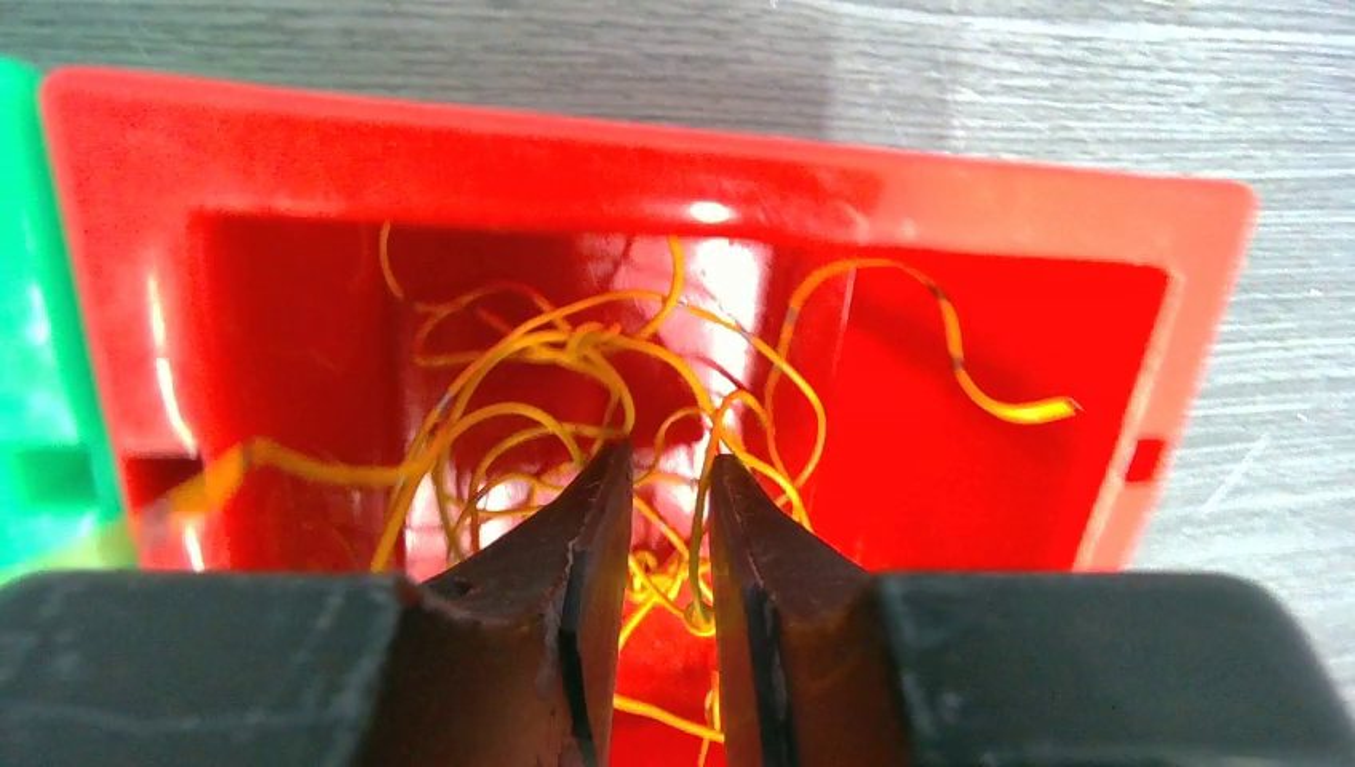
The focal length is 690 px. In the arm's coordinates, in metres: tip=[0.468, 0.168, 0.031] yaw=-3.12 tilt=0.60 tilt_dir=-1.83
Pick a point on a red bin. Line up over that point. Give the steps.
Red bin: at (1023, 176)
Going straight down, the gripper lands at: (660, 446)
Gap right in the picture ≈ 0.026 m
Gap up in the picture ≈ 0.060 m
Picture right, in the arm's axes = (cos(yaw), sin(yaw)) = (cos(-3.12), sin(-3.12)) = (-1.000, -0.022)
Picture up, in the arm's axes = (-sin(yaw), cos(yaw)) = (0.022, -1.000)
Move = gap right × picture right + gap up × picture up = 0.026 × (-1.000, -0.022) + 0.060 × (0.022, -1.000) = (-0.025, -0.061) m
Goal = tip + move = (0.468, 0.168) + (-0.025, -0.061) = (0.443, 0.107) m
Length of the move = √((-0.025)² + (-0.061)²) = 0.066 m
Lined up before the move (within 0.02 m)? 0.066 ≥ 0.02, so no
